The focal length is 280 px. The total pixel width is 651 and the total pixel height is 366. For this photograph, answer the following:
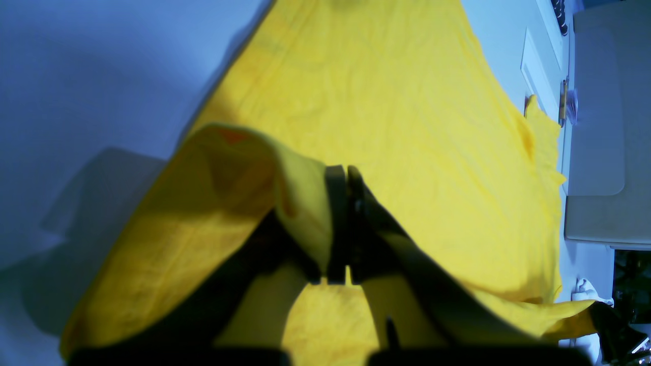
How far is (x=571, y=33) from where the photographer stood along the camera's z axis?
2.168ft

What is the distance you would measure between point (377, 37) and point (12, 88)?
207 mm

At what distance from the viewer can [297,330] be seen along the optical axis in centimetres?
16.0

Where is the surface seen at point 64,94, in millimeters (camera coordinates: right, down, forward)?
(-103, -35, 105)

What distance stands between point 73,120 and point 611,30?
0.967m

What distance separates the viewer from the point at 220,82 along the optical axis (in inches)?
5.57

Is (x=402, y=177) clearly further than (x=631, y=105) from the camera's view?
No

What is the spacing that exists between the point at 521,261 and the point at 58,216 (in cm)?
47.0

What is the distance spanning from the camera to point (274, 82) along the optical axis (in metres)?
0.159

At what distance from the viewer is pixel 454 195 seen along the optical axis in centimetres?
27.3

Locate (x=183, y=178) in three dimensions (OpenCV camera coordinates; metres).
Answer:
(-0.063, -0.003, 0.117)

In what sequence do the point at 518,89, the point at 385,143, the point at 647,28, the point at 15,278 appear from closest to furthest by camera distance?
1. the point at 15,278
2. the point at 385,143
3. the point at 518,89
4. the point at 647,28

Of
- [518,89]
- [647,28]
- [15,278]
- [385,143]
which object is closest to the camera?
[15,278]

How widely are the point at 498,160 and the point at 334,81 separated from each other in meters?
0.256

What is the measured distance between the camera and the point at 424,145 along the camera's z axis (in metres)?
0.245

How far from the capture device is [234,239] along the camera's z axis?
5.05 inches

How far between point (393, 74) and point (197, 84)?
152 millimetres

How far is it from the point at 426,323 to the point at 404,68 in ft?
0.727

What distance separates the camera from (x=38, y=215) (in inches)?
3.89

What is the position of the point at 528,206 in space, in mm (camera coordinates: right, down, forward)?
(288, 30, 401)

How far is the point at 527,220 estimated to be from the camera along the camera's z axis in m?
0.397

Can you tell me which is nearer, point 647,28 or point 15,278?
point 15,278

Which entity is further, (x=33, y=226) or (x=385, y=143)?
(x=385, y=143)
